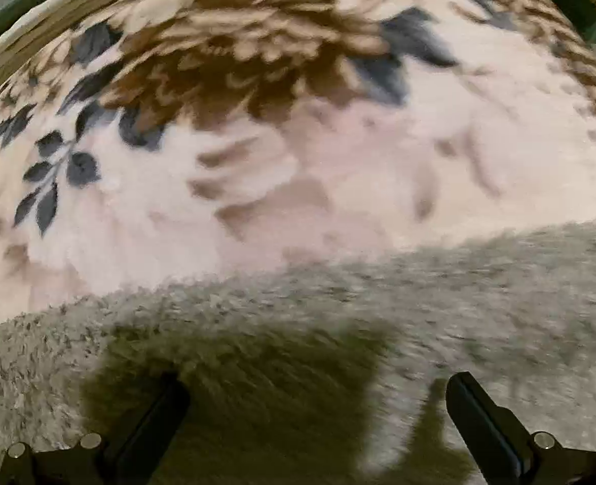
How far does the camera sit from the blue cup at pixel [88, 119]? Not in frame
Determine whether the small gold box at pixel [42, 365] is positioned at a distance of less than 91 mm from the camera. Not in this picture
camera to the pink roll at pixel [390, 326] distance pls No pink roll in view
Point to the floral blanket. [263, 142]
